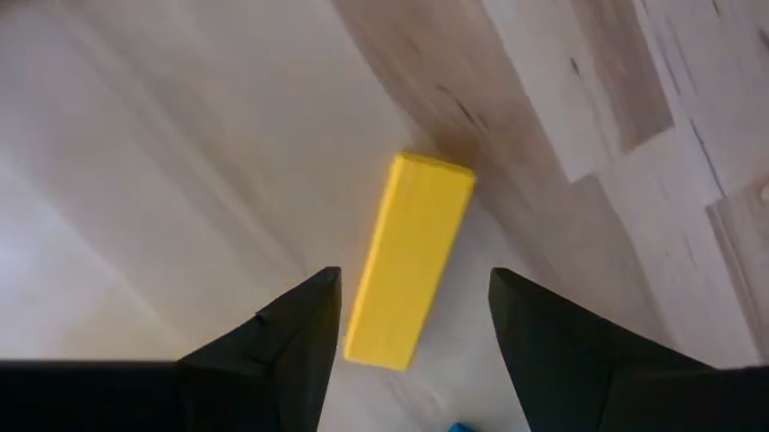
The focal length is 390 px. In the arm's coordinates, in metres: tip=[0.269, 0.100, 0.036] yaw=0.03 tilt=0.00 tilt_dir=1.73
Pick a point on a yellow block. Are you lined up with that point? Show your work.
Yellow block: at (428, 192)
Going straight down, the gripper lands at: (414, 235)
Gap right in the image ≈ 0.005 m
Gap up in the image ≈ 0.017 m
Image right, in the arm's axes = (cos(yaw), sin(yaw)) = (cos(0.03), sin(0.03)) = (1.000, 0.030)
Image up, in the arm's axes = (-sin(yaw), cos(yaw)) = (-0.030, 1.000)
Move = gap right × image right + gap up × image up = 0.005 × (1.000, 0.030) + 0.017 × (-0.030, 1.000) = (0.004, 0.017) m
Target = tip + move = (0.269, 0.100) + (0.004, 0.017) = (0.273, 0.117) m
Length of the move = √(0.004² + 0.017²) = 0.017 m
Lined up (within 0.02 m)? 0.017 < 0.02, so yes
